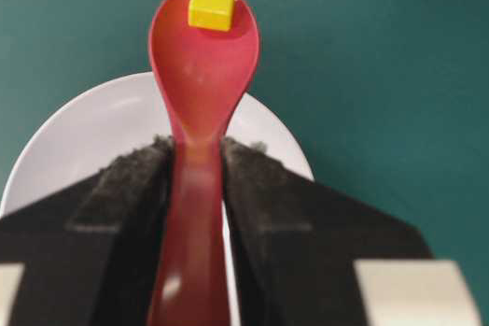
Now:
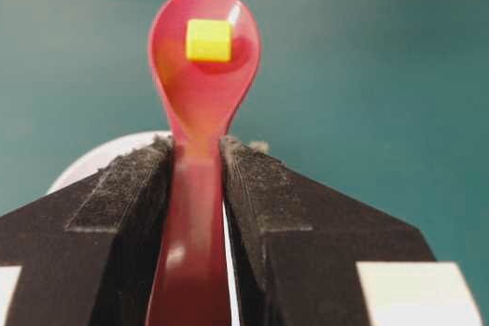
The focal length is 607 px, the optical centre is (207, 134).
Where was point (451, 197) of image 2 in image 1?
out of view
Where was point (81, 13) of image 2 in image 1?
out of view
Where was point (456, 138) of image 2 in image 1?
out of view
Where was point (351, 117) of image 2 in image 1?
[408, 27]
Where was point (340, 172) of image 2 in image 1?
[392, 102]
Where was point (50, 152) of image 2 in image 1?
[31, 81]
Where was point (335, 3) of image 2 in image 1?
out of view
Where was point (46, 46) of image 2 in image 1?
out of view
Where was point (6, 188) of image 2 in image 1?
out of view
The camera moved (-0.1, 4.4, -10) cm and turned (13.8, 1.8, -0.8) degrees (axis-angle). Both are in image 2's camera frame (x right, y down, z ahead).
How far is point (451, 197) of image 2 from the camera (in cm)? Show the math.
Match in image 1: out of view, so can't triangulate
Depth by eye ≈ 46.3 cm
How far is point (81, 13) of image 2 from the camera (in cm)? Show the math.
Match in image 1: out of view, so can't triangulate
Depth by eye ≈ 57.0 cm
